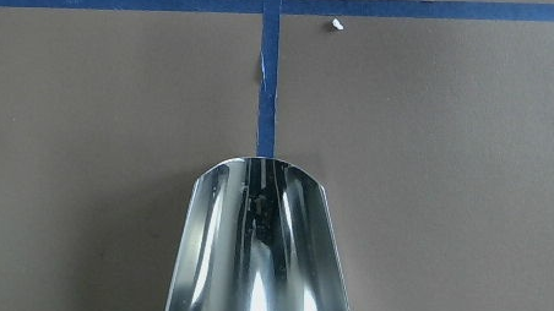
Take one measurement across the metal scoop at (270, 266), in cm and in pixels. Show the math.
Actual size: about 8.8 cm
Edges: (174, 266), (340, 266)
Size in pixels = 340 - 174 = 166 px
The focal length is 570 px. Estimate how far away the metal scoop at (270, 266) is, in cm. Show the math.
Depth = focal length * actual size / size in pixels = 570 * 8.8 / 166 = 30.2 cm
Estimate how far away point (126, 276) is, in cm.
33.3
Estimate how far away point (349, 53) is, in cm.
32.9
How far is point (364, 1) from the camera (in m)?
0.33
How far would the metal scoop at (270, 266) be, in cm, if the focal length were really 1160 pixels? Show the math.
Depth = focal length * actual size / size in pixels = 1160 * 8.8 / 166 = 61.5 cm
